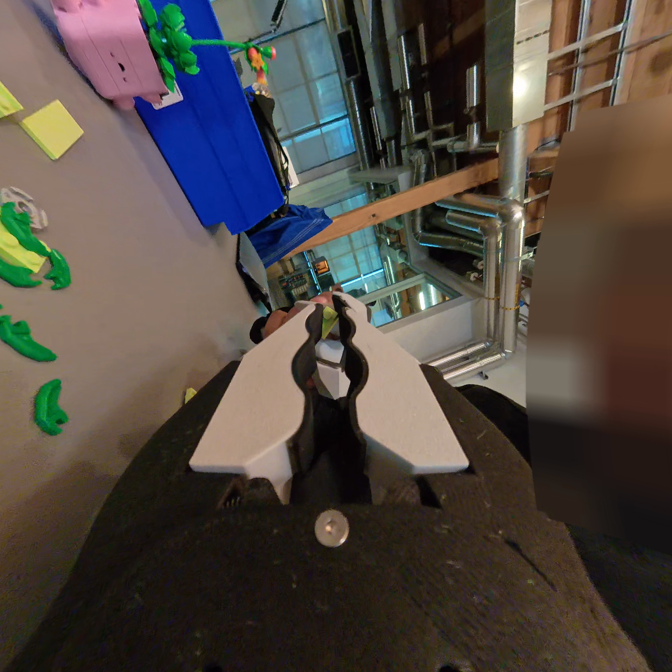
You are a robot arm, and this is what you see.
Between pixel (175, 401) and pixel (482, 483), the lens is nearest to pixel (482, 483).
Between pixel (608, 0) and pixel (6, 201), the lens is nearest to pixel (6, 201).
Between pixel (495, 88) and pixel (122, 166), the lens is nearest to pixel (122, 166).
